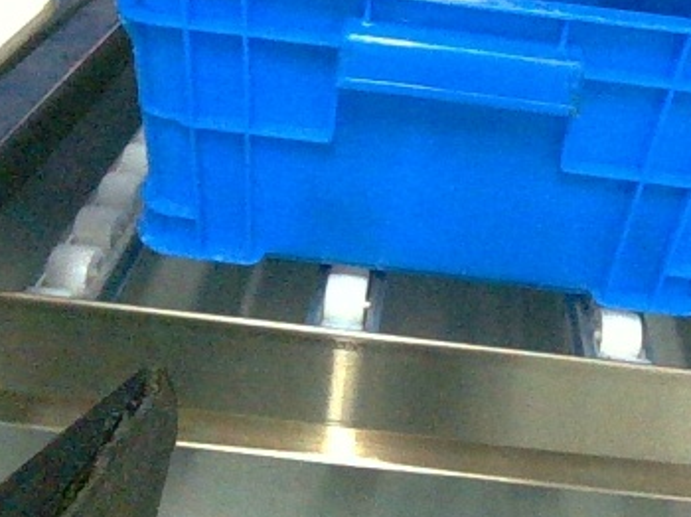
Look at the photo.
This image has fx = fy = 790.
### How far must the end effector move forward until its tips are level with the big blue crate at x=445, y=66?
(1) 391 millimetres
(2) 239 millimetres
(3) 90 millimetres
(4) 147 millimetres
2

